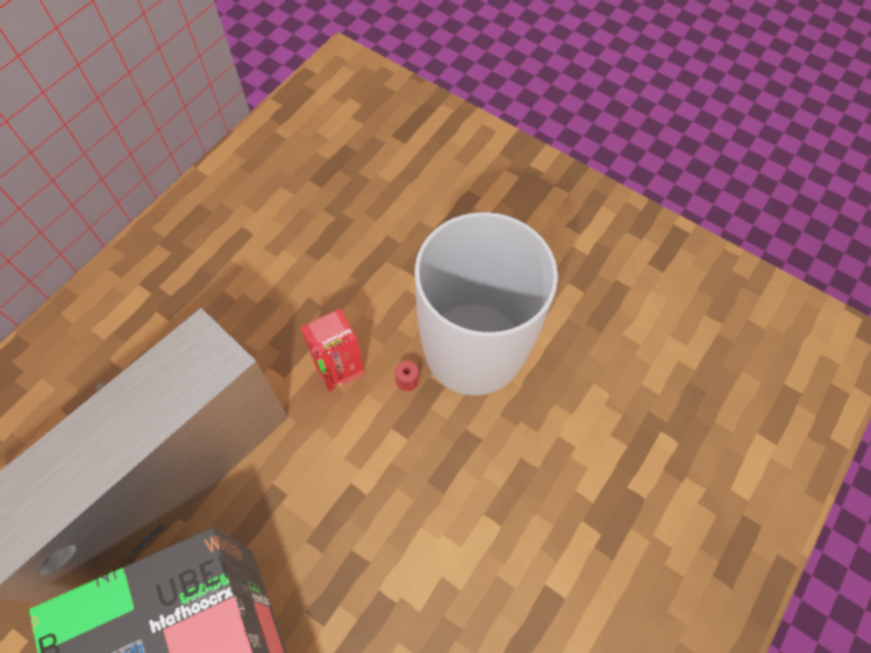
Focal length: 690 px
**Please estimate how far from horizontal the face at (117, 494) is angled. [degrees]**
approx. 90 deg

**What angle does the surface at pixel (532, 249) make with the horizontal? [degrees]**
approx. 90 deg

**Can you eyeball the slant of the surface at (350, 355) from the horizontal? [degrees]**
approx. 90 deg

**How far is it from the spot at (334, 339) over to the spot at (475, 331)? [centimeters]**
approx. 15 cm

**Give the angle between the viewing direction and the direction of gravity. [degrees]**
approx. 26 deg

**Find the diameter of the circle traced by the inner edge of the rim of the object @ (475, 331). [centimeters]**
approx. 10 cm

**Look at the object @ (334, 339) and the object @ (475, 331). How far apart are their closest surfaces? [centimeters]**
approx. 5 cm

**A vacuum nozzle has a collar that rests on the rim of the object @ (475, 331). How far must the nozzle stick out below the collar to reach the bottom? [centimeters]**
approx. 14 cm

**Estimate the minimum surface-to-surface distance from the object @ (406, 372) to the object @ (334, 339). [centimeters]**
approx. 3 cm

